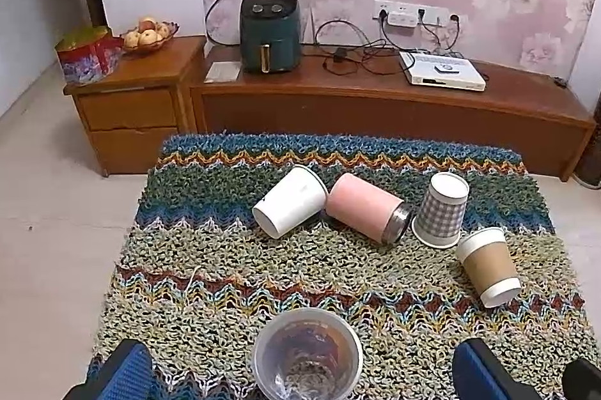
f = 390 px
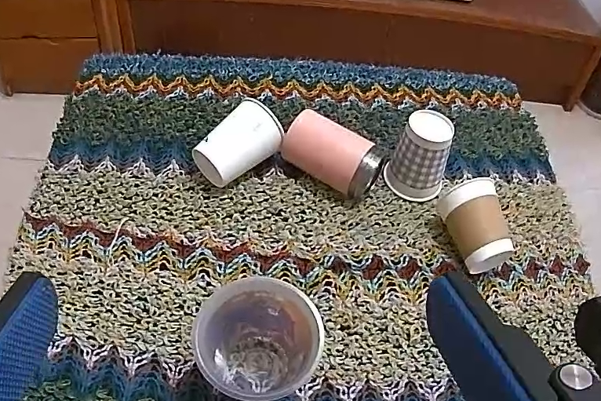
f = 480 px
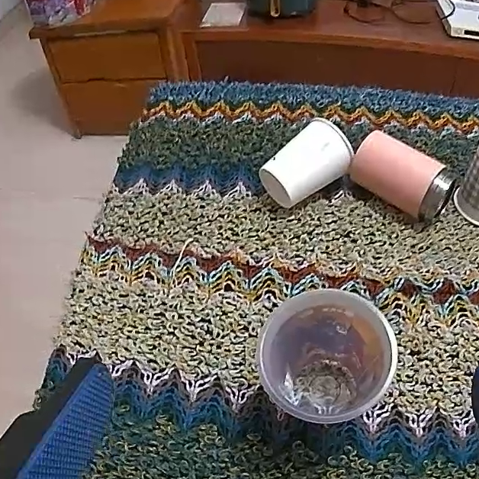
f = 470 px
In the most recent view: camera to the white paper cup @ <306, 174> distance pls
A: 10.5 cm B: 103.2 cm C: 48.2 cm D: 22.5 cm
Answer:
C: 48.2 cm
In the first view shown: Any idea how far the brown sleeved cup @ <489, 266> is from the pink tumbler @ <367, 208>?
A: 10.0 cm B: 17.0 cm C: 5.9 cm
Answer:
B: 17.0 cm
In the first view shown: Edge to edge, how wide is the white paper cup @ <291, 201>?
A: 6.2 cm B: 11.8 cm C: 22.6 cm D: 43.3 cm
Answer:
A: 6.2 cm
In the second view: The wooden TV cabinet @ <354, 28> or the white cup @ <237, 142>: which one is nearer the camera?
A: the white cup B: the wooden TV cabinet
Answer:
A: the white cup
